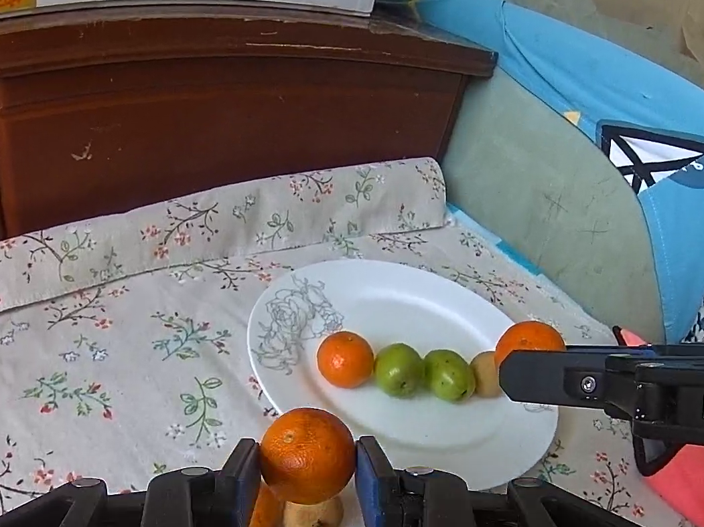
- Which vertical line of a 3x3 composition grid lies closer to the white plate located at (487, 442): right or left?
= right
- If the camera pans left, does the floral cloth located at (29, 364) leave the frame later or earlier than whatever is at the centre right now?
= later
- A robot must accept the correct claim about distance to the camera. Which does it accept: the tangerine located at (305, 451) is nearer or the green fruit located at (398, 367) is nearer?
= the tangerine is nearer
